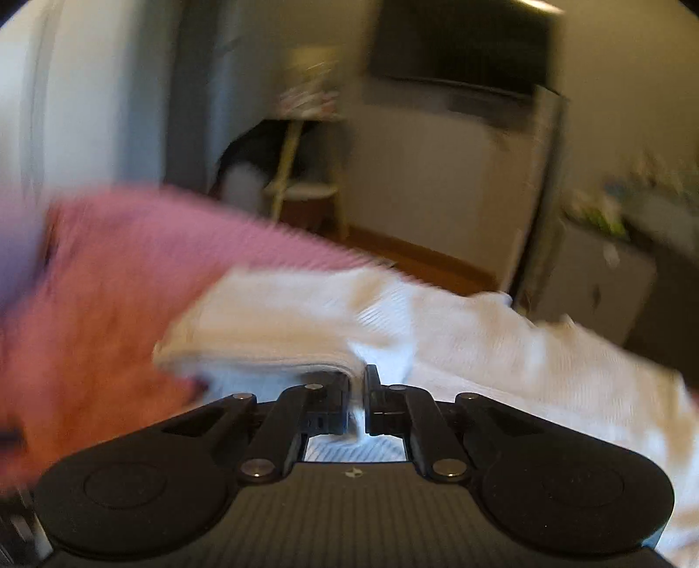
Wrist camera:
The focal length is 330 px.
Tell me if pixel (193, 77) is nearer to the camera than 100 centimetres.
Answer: nope
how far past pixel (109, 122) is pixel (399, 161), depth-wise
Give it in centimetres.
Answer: 59.7 centimetres
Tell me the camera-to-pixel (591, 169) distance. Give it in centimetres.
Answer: 103.9 centimetres
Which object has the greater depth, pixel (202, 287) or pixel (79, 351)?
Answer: pixel (202, 287)
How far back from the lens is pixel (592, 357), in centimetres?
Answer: 25.2 centimetres
